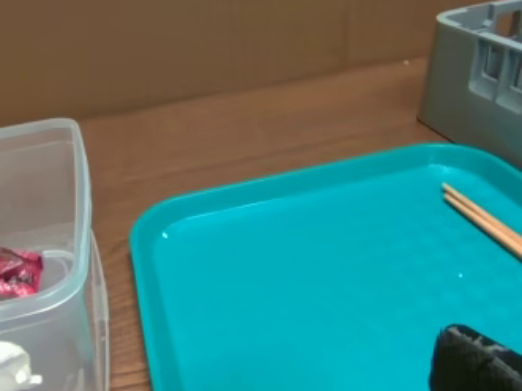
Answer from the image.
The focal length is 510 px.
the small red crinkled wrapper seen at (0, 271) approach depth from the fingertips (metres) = 0.19
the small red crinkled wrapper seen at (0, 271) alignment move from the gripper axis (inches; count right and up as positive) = -5, -5
